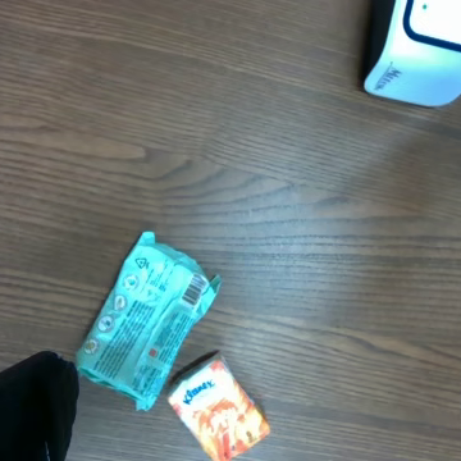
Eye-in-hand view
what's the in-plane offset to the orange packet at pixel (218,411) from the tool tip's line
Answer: left 3.8 cm, down 20.0 cm
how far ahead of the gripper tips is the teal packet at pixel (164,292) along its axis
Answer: 20.7 cm
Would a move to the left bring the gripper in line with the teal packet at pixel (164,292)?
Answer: yep
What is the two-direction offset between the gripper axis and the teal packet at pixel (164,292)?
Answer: left 8.2 cm, down 11.9 cm
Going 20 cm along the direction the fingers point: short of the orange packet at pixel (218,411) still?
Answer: nope
